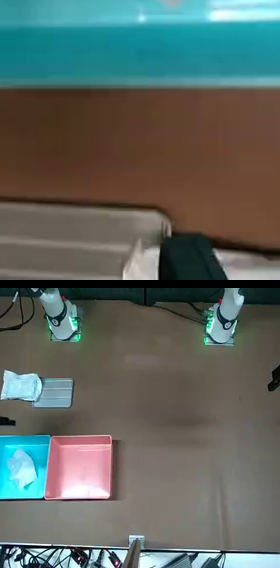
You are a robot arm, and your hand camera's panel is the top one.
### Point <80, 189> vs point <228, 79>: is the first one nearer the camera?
no

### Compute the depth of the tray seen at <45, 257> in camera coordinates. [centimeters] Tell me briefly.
It's roughly 45 cm from the lens.

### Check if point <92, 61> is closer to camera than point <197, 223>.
yes

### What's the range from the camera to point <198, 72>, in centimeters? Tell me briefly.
That's 28 cm.

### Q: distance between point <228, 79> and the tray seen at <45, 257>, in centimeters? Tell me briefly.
Best guess: 28 cm.

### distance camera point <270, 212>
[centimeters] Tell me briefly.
Looks like 41 cm.

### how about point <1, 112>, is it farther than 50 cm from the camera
no

